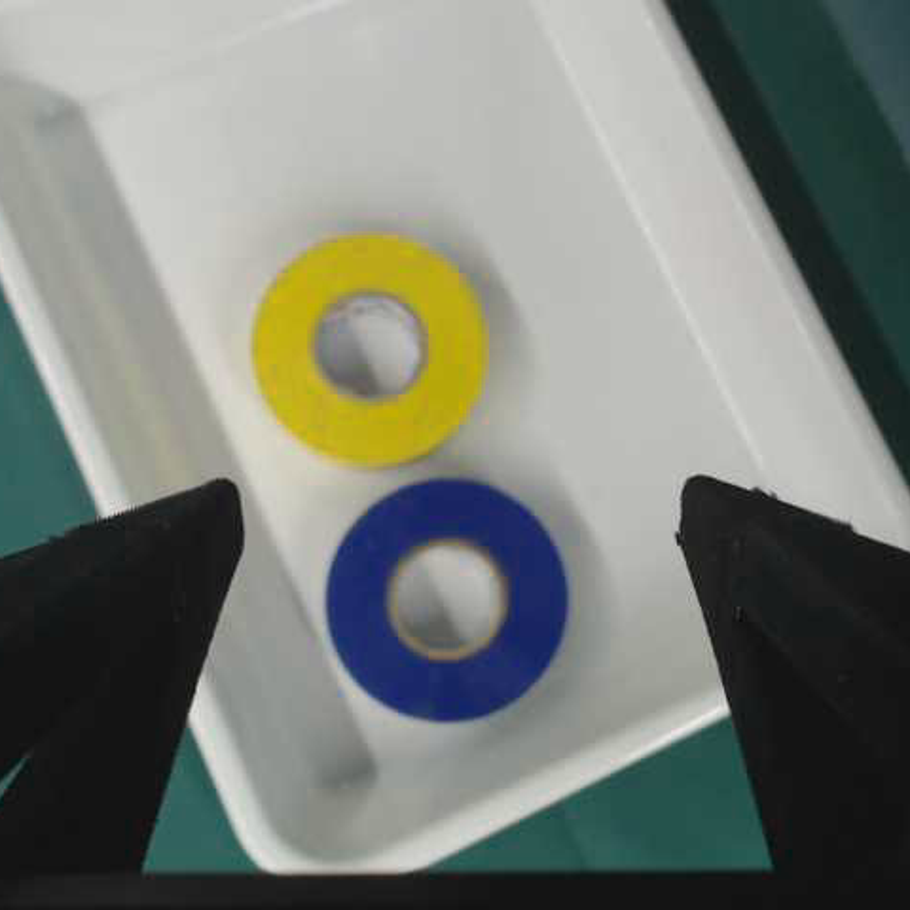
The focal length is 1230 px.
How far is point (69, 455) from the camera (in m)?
0.390
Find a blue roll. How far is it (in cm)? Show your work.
Pixel: (478, 683)
Opposite edges: (447, 480), (447, 721)
Size in the image = 721 - 480 = 241 px
Actual size ~ 7.3 cm
Distance from the camera = focal length * actual size / size in the image = 1230 * 7.3 / 241 = 37.3 cm
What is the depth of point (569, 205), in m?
0.420
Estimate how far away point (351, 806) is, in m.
0.372
